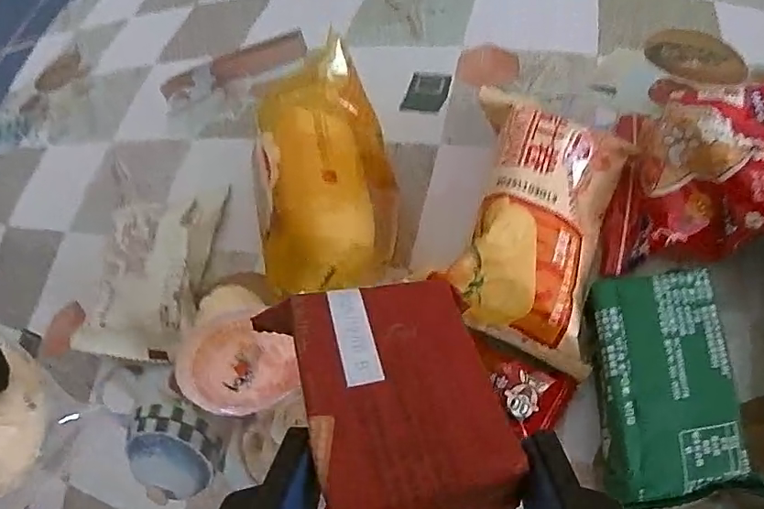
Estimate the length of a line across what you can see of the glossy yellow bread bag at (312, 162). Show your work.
Actual span ≈ 4.9 cm
Edges: (256, 169), (388, 155)
Span in pixels = √((388 − 256)² + (169 − 155)²) = 133 px
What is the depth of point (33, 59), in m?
0.368
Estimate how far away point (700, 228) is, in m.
0.175
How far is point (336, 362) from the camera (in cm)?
12.0
